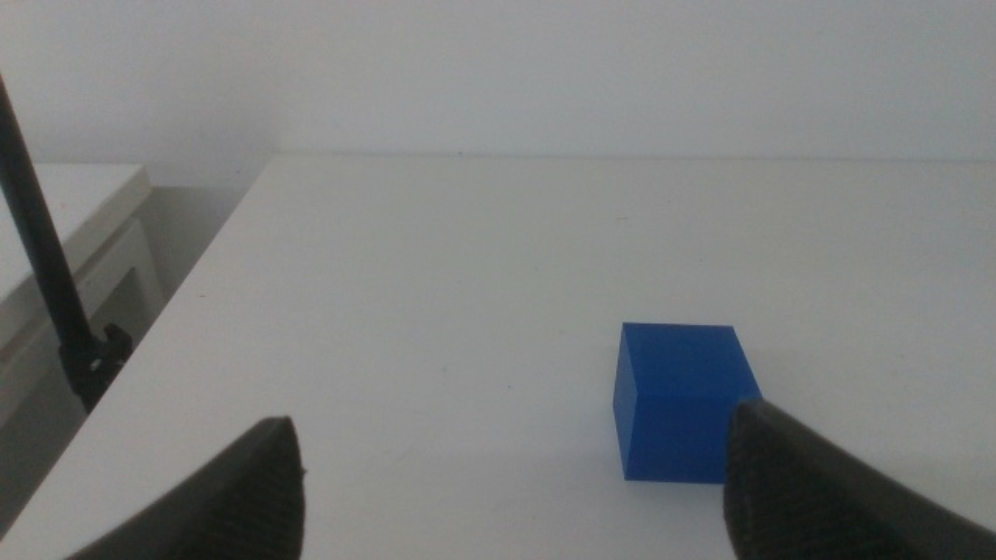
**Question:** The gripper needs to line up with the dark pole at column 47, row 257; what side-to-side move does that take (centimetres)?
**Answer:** Left by 26.2 cm.

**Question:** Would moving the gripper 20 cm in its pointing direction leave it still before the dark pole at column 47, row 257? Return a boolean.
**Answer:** True

